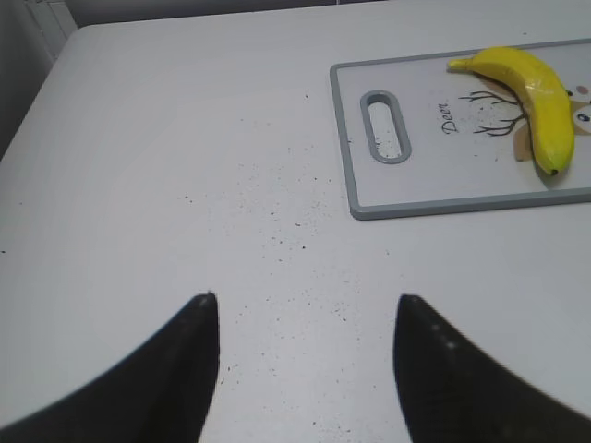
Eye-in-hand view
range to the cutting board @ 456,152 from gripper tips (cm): 36.4
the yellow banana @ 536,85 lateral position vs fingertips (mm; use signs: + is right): 227
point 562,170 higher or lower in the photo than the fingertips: higher
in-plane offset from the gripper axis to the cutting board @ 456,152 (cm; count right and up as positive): [14.9, -3.2]
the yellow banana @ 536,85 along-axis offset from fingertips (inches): 14.1
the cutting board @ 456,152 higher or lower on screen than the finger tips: higher
